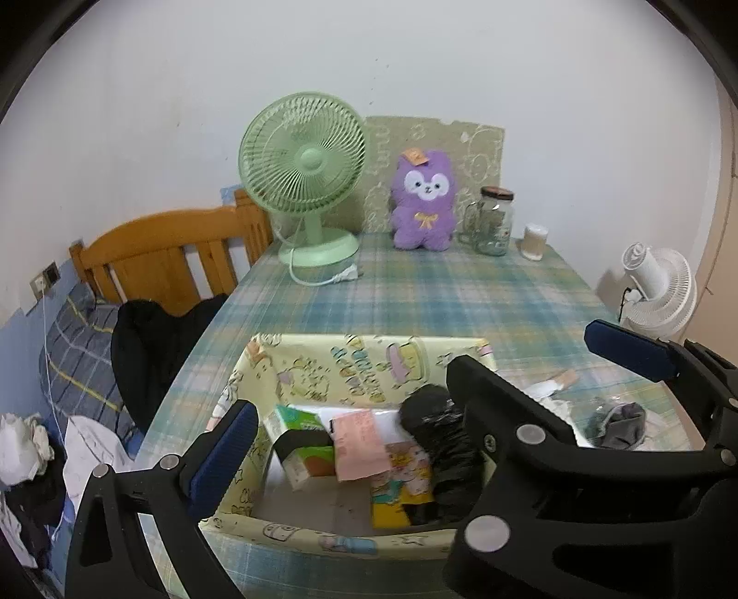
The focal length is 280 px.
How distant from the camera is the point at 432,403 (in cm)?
20.3

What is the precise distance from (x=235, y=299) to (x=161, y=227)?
0.47m

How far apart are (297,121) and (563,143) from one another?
0.62 meters

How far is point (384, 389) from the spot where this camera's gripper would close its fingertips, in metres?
0.12

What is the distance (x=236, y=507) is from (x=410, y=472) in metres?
0.14

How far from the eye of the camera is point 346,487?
0.21 m

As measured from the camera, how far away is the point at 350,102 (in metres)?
0.47

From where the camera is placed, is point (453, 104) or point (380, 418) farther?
point (453, 104)

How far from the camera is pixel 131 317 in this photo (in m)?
0.57

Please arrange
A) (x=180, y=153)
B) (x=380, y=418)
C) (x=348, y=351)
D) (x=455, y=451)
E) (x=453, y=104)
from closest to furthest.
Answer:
(x=455, y=451) → (x=348, y=351) → (x=380, y=418) → (x=453, y=104) → (x=180, y=153)

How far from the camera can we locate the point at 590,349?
12.4cm

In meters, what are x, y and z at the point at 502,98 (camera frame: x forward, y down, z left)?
(0.436, -0.503, -0.291)

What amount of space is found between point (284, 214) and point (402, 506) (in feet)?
1.46

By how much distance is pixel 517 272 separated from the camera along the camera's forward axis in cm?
50.9

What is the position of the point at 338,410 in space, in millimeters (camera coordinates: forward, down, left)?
(266, 86, 33)

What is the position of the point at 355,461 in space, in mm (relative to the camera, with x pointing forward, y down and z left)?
(190, 101, 12)

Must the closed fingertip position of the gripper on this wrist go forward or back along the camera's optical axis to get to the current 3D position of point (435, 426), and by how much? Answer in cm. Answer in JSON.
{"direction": "forward", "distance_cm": 6.3}

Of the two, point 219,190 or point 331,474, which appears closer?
point 331,474

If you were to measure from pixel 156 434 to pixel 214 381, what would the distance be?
4.15 inches

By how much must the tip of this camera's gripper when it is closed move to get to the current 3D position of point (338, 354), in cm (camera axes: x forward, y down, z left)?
(9.6, -0.9, 2.7)

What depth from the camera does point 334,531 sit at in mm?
179

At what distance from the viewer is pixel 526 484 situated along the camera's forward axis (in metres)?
0.04

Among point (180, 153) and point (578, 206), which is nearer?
point (180, 153)

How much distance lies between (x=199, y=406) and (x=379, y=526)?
0.800 ft

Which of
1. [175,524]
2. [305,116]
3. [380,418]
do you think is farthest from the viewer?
[305,116]

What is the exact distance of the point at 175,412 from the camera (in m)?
0.27

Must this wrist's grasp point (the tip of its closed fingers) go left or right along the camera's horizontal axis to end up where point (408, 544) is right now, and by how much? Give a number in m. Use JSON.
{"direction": "right", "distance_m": 0.018}
